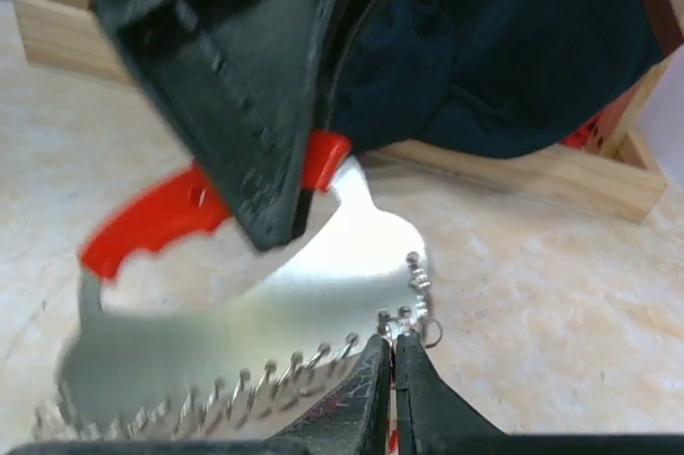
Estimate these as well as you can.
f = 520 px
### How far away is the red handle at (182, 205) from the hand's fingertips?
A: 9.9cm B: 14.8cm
A

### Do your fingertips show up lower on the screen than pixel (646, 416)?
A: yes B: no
B

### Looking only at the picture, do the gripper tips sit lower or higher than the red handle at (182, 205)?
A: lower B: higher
A

